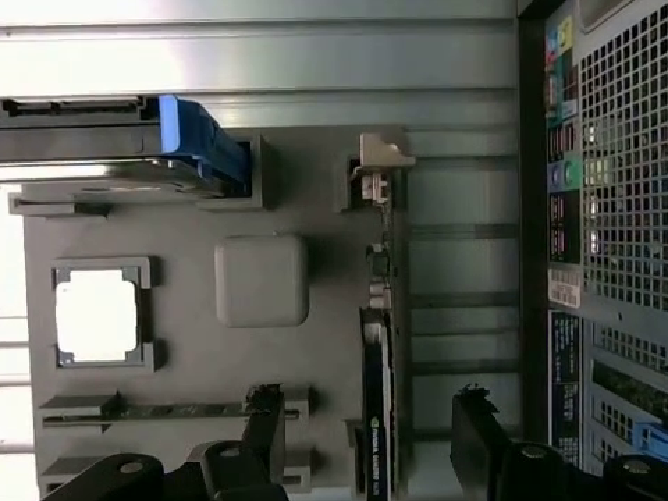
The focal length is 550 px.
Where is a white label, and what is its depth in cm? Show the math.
Pixel: (564, 294)
Endpoints: (565, 270), (565, 305)
Apparent size = 305 - 270 = 35 px
True size: about 1.8 cm
Depth = focal length * true size / apparent size = 550 * 1.8 / 35 = 28.3 cm
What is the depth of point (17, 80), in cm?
31.4
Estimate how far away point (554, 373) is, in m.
0.306
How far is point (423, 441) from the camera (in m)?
0.323
